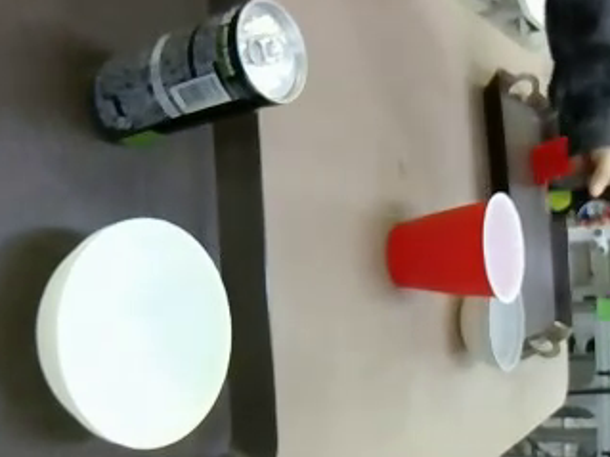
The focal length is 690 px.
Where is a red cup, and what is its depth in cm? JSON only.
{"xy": [461, 251], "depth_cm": 59.8}
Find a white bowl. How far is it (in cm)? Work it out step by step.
Location: (134, 310)
Opposite edges: (133, 220), (133, 448)
Apparent size = 448 - 220 = 228 px
Real size: about 11.3 cm
Distance from the camera = focal length * real size / apparent size = 690 * 11.3 / 228 = 34.2 cm
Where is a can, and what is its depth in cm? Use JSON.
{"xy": [241, 62], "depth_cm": 30.3}
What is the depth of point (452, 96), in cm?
83.4
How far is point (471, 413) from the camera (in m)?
0.855
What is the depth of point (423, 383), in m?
0.744
